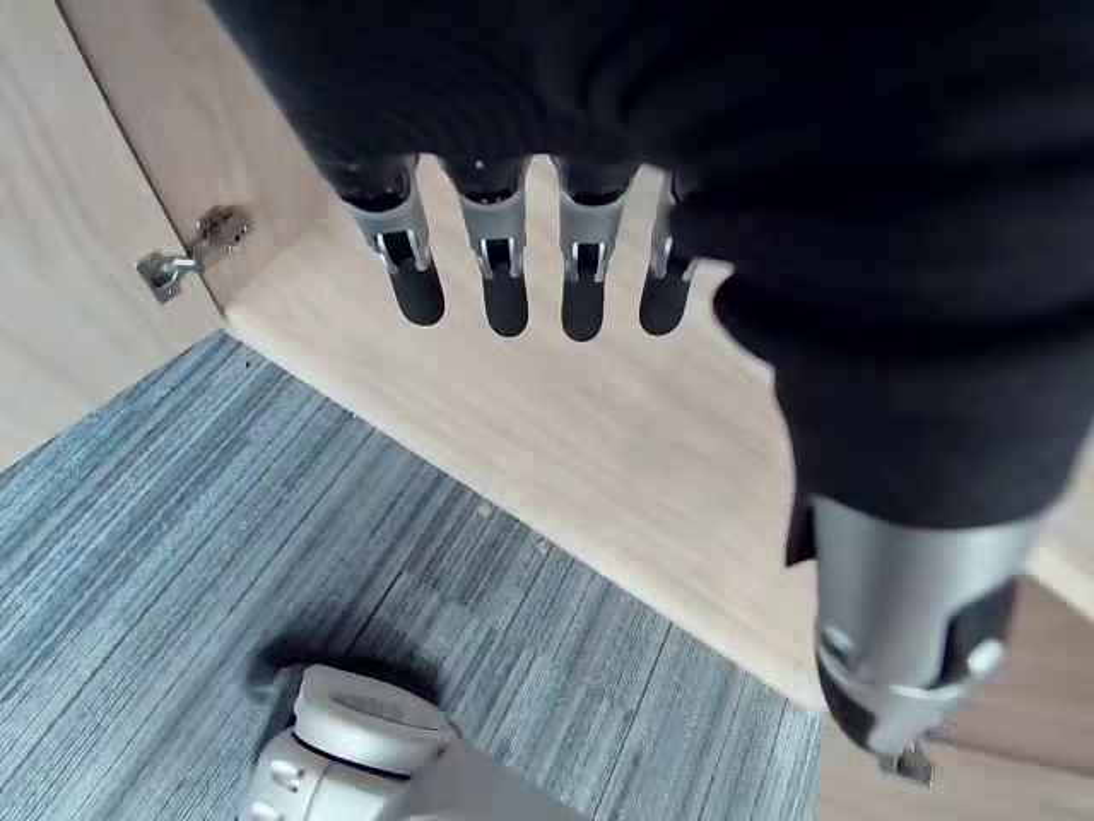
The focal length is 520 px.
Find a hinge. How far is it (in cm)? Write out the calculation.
Position in the image: (190, 257)
Endpoints: (147, 285), (247, 214)
Apparent span = sqrt((247 - 147)^2 + (285 - 214)^2) = 123 px
Actual span: about 10.3 cm
Distance from the camera = focal length * actual span / apparent span = 520 * 10.3 / 123 = 43.5 cm
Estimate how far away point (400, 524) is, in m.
0.587
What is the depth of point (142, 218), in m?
0.377
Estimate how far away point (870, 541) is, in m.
0.058
